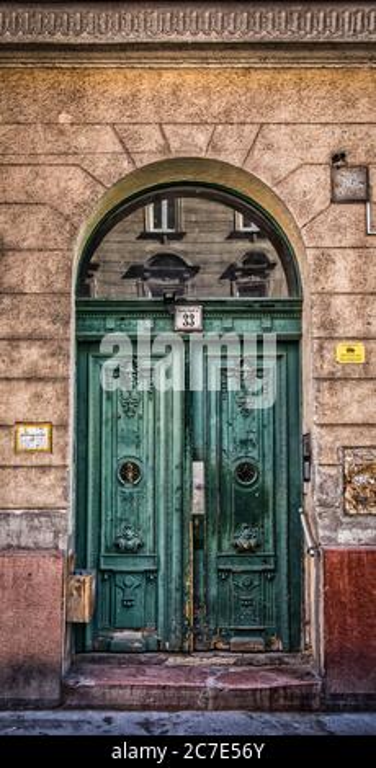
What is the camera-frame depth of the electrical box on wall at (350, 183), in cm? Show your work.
Edges: (330, 183), (369, 183)
Real size parallel to the image plane ≈ 29.0 cm
Size in the image = 369 − 330 = 39 px
Focal length ≈ 850 px
Distance from the camera = focal length × real size ÷ size in the image = 850 × 29.0 ÷ 39 = 632.1 cm
